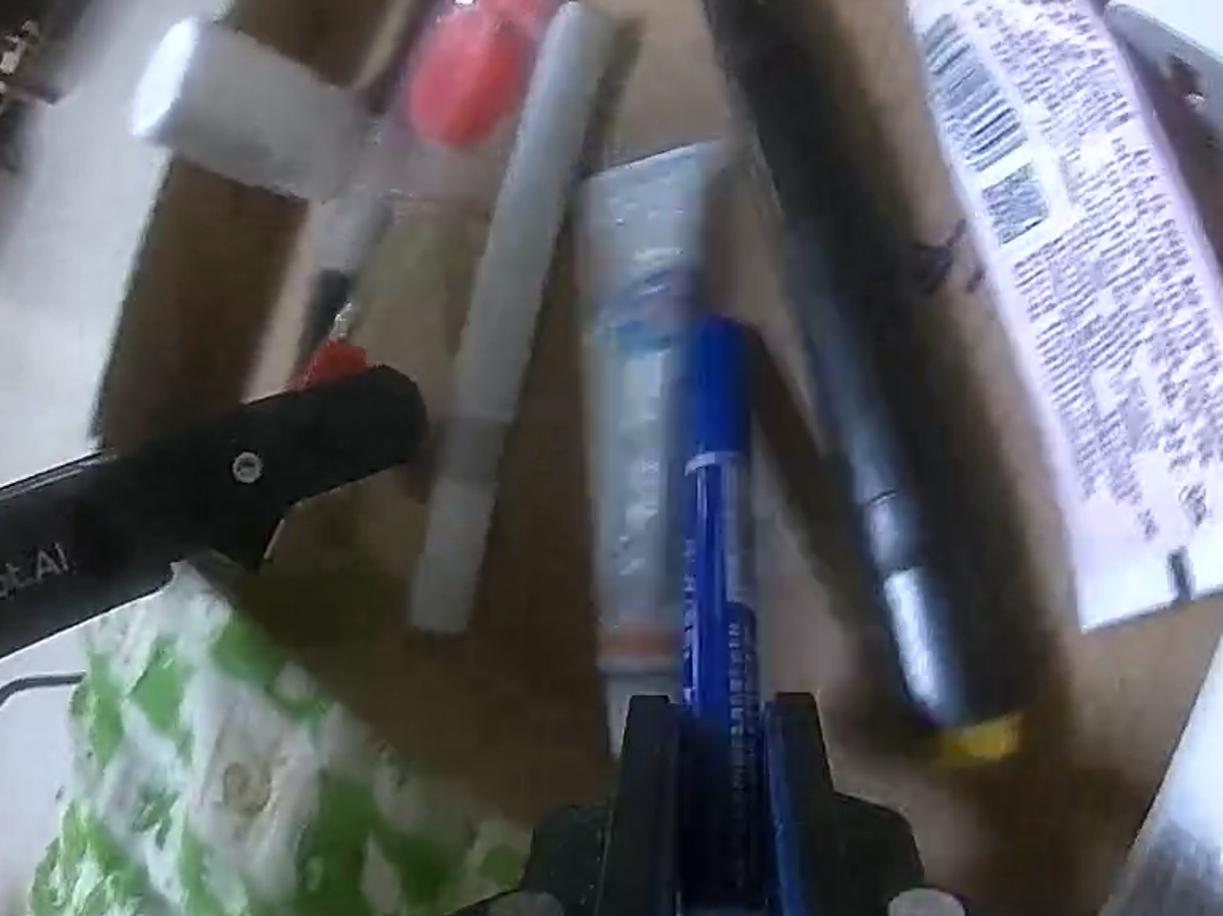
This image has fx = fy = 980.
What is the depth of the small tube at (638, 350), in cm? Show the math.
Actual size ≈ 9.2 cm
Edge pixels: (605, 696), (657, 154)
Apparent size = √((657 − 605)² + (696 − 154)²) = 544 px
Distance = focal length × actual size / apparent size = 980 × 9.2 / 544 = 16.6 cm
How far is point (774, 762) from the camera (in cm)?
10.2
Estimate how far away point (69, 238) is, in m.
1.824
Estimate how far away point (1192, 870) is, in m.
0.087
